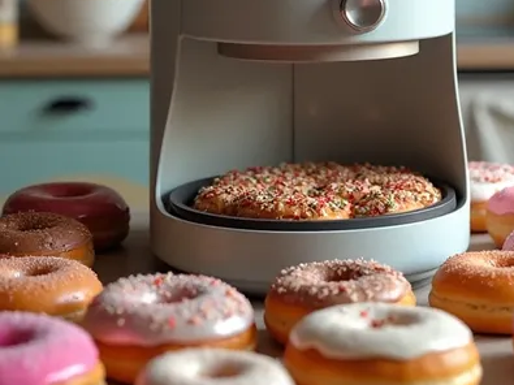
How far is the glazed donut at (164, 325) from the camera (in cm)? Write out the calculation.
Edge pixels: (94, 341), (246, 297)
True size: about 12.2 cm
Size in the image = sqrt((246 - 94)^2 + (341 - 297)^2) = 158 px
Focal length: about 1260 px
Depth = focal length * true size / size in the image = 1260 * 12.2 / 158 = 97.3 cm
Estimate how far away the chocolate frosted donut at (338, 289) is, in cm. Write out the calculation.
Edge pixels: (264, 325), (407, 279)
True size: about 12.4 cm
Size in the image = sqrt((407 - 264)^2 + (325 - 279)^2) = 150 px
Depth = focal length * true size / size in the image = 1260 * 12.4 / 150 = 104.2 cm
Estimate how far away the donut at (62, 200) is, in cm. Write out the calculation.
Edge pixels: (11, 194), (126, 237)
True size: about 13.7 cm
Size in the image = sqrt((126 - 11)^2 + (237 - 194)^2) = 123 px
Depth = focal length * true size / size in the image = 1260 * 13.7 / 123 = 140.3 cm
